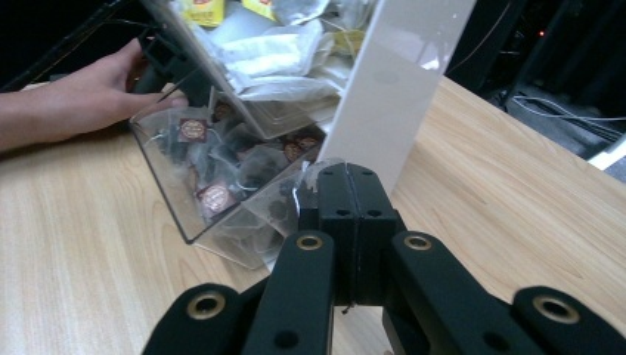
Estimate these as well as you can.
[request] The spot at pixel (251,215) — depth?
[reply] Around 7.9 inches.
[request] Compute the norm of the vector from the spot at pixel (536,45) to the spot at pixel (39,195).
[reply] Around 63.7 inches.
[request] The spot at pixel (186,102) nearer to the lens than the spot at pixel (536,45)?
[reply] Yes.
